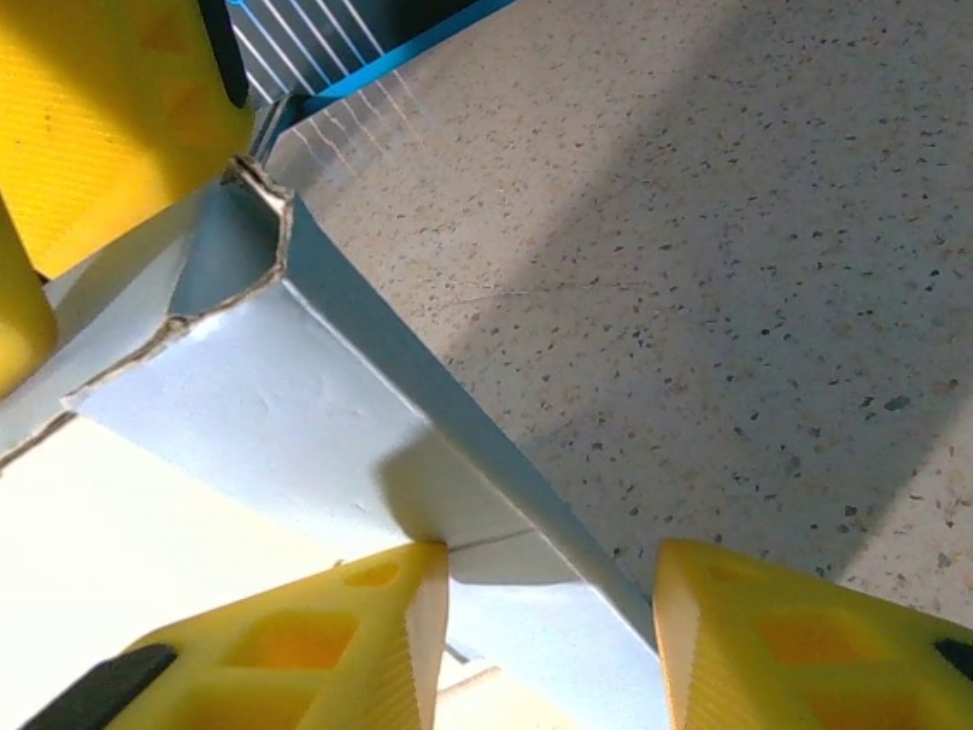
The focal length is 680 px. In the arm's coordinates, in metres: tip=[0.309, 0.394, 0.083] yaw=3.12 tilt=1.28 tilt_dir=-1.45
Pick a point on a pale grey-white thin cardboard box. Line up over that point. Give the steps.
Pale grey-white thin cardboard box: at (276, 402)
Spot straight below the gripper: (547, 573)
Gap right in the image ≈ -0.009 m
Gap up in the image ≈ 0.002 m
Image right, in the arm's axes = (cos(yaw), sin(yaw)) = (cos(3.12), sin(3.12)) = (-1.000, 0.022)
Image up, in the arm's axes = (-sin(yaw), cos(yaw)) = (-0.022, -1.000)
Move = gap right · image right + gap up · image up = -0.009 · (-1.000, 0.022) + 0.002 · (-0.022, -1.000) = (0.009, -0.002) m
New position = tip + move = (0.309, 0.394) + (0.009, -0.002) = (0.318, 0.392) m
Length of the move = √(0.009² + (-0.002)²) = 0.009 m
Lined up to begin with (within 0.02 m)? 0.009 < 0.02, so yes
